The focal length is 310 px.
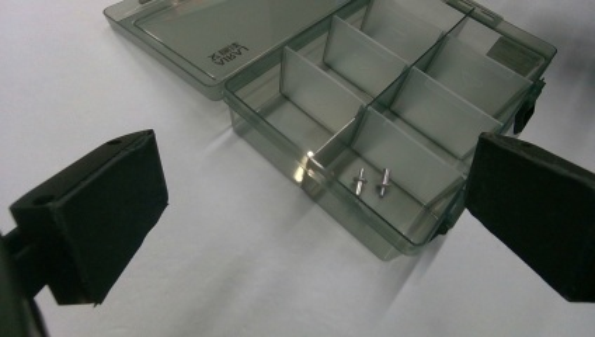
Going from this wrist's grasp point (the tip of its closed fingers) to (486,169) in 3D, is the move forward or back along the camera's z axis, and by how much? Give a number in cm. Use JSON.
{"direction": "back", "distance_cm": 2.6}

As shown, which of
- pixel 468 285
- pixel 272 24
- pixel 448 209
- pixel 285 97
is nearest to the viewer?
pixel 448 209

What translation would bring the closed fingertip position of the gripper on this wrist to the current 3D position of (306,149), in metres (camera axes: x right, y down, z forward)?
(0.001, -0.008, 0.092)

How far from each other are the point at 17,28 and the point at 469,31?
34.3 cm

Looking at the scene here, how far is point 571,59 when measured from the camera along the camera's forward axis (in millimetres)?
279

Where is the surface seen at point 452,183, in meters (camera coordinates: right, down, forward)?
(0.081, 0.008, 0.160)

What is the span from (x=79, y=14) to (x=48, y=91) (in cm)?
8.0

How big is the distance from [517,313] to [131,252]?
0.19m

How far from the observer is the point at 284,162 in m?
0.18

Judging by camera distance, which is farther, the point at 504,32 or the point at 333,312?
the point at 504,32

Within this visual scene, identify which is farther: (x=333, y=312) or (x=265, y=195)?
(x=265, y=195)

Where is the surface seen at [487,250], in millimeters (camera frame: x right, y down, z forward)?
(113, 49, 179)

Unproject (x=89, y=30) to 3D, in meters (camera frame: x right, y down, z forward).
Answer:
(-0.159, -0.106, 0.231)

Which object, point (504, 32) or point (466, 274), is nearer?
point (466, 274)

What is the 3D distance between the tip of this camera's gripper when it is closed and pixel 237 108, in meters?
0.07

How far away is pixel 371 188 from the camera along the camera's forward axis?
0.628ft

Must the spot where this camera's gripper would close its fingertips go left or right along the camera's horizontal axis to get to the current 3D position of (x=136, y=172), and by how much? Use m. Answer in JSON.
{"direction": "left", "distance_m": 0.044}

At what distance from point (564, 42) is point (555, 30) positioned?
0.02 meters

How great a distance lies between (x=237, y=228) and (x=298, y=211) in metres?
0.04

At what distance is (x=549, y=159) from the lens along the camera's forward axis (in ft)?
0.22

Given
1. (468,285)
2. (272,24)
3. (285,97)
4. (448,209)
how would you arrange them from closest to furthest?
(448,209)
(468,285)
(285,97)
(272,24)

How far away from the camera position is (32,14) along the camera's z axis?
232 mm

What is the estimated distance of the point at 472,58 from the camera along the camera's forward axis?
0.21 meters

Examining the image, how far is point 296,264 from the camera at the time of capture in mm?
164

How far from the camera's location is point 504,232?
7.7cm

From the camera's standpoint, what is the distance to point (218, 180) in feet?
0.60

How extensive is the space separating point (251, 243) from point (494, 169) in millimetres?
124
